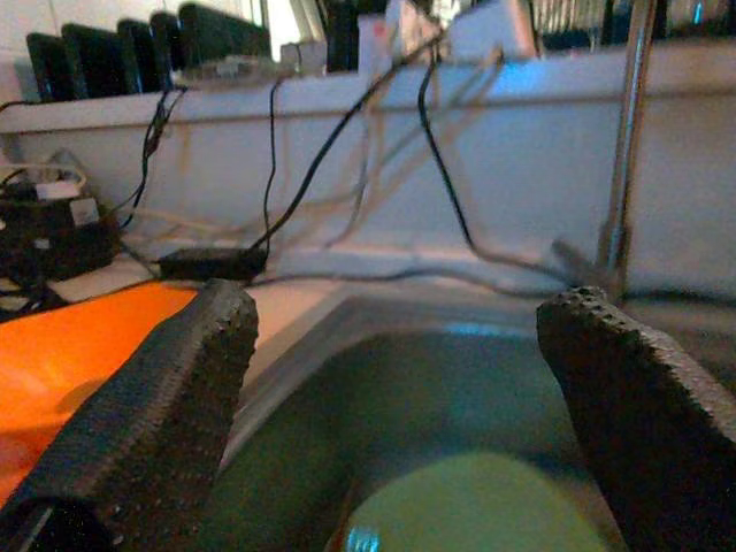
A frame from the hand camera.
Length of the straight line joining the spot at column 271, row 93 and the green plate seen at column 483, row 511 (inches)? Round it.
I get 20 in.
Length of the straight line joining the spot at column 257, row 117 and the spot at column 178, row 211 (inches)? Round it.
I get 8 in.
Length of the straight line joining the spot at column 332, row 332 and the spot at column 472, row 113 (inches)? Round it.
I get 10 in.
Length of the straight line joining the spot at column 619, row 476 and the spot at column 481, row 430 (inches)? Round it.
I get 17 in.
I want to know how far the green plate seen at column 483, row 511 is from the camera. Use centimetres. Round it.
Estimated at 43 cm.
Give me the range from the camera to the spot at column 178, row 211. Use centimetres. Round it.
Estimated at 67 cm.
